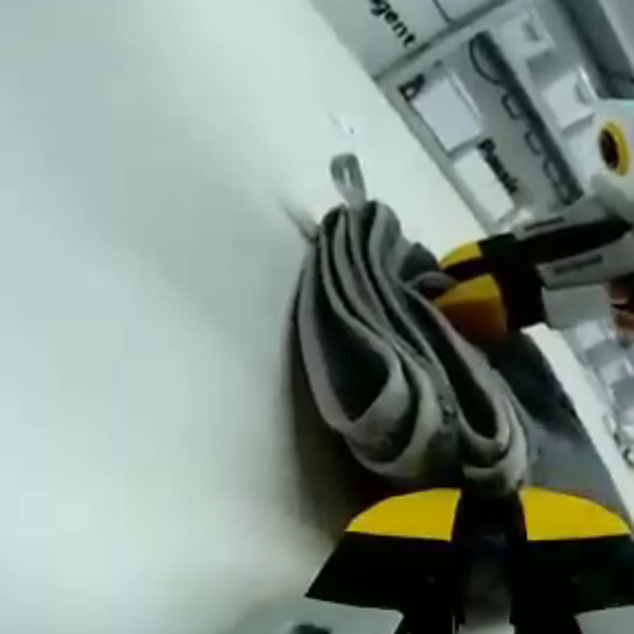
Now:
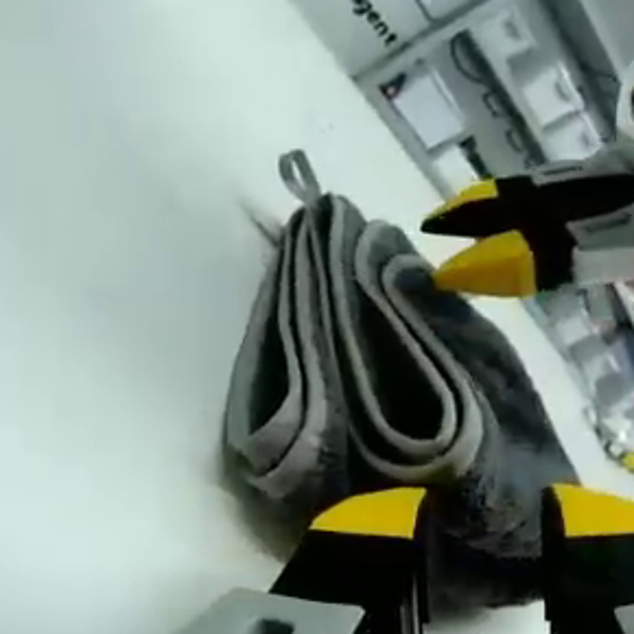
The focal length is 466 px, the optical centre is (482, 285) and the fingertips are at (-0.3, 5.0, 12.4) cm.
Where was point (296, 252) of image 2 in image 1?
[334, 252]
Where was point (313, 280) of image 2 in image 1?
[357, 280]
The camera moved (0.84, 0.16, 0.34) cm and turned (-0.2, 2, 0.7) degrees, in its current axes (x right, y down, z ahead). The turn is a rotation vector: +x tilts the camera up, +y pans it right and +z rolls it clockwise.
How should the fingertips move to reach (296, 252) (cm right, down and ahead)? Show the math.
Same point in image 1: (334, 252)
Lens distortion: too large to triangulate
Depth: about 22.2 cm
Right of the camera: about -9.5 cm
Down from the camera: about -1.6 cm
From the fingertips = (right, down, depth) - fingertips = (-9.5, -1.6, 22.2) - (-0.3, 5.0, 12.4) = (-9.2, -6.6, 9.8) cm
Between the fingers? no
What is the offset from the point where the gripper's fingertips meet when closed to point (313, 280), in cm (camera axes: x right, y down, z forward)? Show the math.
Same point in image 1: (357, 280)
Lens distortion: too large to triangulate
Depth: about 20.5 cm
Right of the camera: about -7.8 cm
Down from the camera: about -0.2 cm
From the fingertips = (right, down, depth) - fingertips = (-7.8, -0.2, 20.5) - (-0.3, 5.0, 12.4) = (-7.5, -5.2, 8.1) cm
Between the fingers? no
